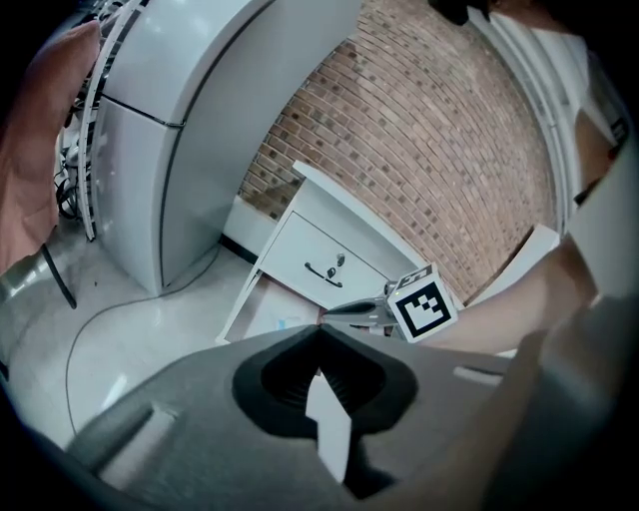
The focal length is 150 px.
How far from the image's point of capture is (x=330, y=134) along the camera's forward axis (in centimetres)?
65.2

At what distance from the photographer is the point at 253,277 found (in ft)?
1.386

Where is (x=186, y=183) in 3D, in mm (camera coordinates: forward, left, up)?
(350, 413, 221)

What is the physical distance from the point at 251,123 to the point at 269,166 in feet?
1.001

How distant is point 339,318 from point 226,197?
2.593 feet

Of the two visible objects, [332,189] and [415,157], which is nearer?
[332,189]

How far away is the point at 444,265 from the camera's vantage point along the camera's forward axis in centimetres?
99.2

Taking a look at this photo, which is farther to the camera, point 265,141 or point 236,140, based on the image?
point 265,141

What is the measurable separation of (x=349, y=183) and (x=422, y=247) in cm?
66.3

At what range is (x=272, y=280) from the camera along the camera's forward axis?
57.2 centimetres

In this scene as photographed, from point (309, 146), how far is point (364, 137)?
0.294 m

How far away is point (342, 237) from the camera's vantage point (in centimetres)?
33.2

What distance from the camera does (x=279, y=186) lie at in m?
0.800

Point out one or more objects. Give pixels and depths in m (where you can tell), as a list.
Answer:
- grey cabinet (169, 131)
- open drawer (261, 307): 0.491 m

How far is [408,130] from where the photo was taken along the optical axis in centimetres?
60.0

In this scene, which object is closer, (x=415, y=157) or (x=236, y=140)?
(x=236, y=140)

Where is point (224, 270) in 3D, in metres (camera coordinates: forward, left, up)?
(0.827, 0.582, -0.101)

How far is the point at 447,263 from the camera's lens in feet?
3.225
